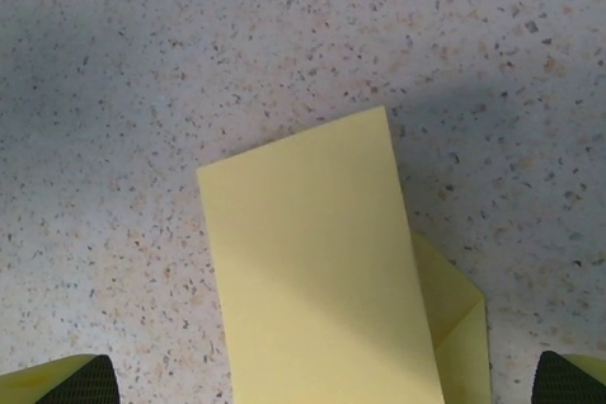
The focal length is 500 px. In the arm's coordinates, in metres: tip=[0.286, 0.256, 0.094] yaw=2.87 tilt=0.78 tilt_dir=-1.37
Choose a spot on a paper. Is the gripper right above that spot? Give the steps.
Paper: at (339, 386)
Going straight down, the gripper lands at: (405, 354)
Error right in the picture ≈ -0.026 m
Error up in the picture ≈ -0.012 m
Picture right, in the arm's axes = (cos(yaw), sin(yaw)) = (cos(2.87), sin(2.87)) = (-0.963, 0.268)
Picture up, in the arm's axes = (-sin(yaw), cos(yaw)) = (-0.268, -0.963)
Move = error right × picture right + error up × picture up = -0.026 × (-0.963, 0.268) + (-0.012) × (-0.268, -0.963) = (0.028, 0.005) m
New position = tip + move = (0.286, 0.256) + (0.028, 0.005) = (0.314, 0.261) m
Length of the move = √(0.028² + 0.005²) = 0.028 m
Lined up (within 0.02 m)? 0.028 ≥ 0.02, so no
